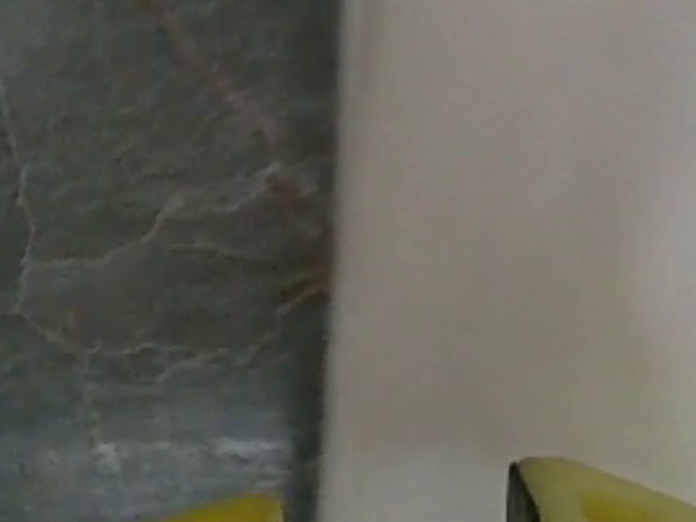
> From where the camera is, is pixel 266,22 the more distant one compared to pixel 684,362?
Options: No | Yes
No
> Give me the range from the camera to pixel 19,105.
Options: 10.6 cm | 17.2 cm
10.6 cm
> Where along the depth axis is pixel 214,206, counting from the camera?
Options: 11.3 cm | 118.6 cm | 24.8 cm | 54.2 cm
11.3 cm
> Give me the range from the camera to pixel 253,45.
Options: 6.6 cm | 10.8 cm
10.8 cm
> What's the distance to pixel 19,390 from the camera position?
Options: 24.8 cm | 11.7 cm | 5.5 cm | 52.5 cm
11.7 cm
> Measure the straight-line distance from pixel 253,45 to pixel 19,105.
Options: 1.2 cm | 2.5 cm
2.5 cm
